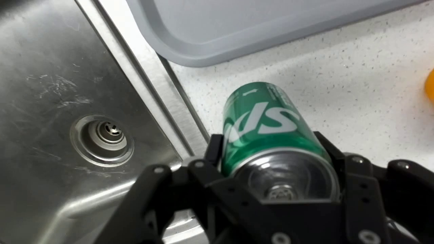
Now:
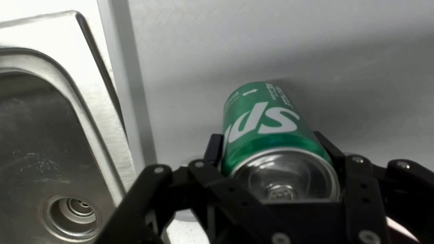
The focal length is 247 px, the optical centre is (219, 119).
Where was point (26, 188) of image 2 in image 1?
[52, 117]
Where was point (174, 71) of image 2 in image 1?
out of view
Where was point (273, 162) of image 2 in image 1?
moved
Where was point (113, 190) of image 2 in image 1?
[118, 55]
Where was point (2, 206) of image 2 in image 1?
[36, 141]
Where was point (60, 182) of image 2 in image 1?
[81, 103]
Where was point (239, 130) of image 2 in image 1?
moved
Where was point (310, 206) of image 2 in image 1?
on the gripper
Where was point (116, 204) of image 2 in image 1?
[126, 74]
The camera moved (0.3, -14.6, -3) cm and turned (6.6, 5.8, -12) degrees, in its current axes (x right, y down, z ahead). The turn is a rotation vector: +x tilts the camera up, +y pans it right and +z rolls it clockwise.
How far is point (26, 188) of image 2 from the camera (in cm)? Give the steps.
Same point in image 1: (52, 117)
Lens distortion: small
Without the rotation = (52, 117) rotated by (-6.6, -5.8, 12) degrees = (15, 106)
Shift in y = 106 − 188 = -82 px
Pixels from centre = 106 − 119 = -13 px
Depth = (focal length × move down − pixels from centre × move ahead) / shift = (247 × (-14.6) − (-13) × (-3)) / (-82) = (-3606.2 − 39) / (-82) = -3645.2 / (-82) = 44.5 cm
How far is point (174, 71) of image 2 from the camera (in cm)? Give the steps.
Same point in image 1: out of view, so can't triangulate
Estimated depth ≈ 23.5 cm
